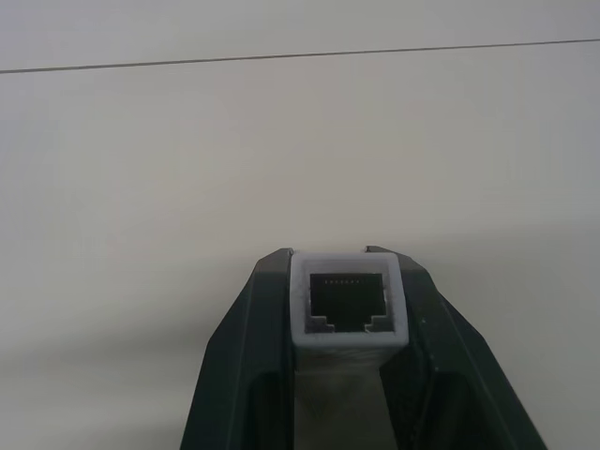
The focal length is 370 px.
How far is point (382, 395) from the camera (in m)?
0.081
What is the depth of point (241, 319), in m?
0.067
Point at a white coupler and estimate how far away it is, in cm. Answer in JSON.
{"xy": [349, 307], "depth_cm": 6.8}
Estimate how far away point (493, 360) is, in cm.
6.1
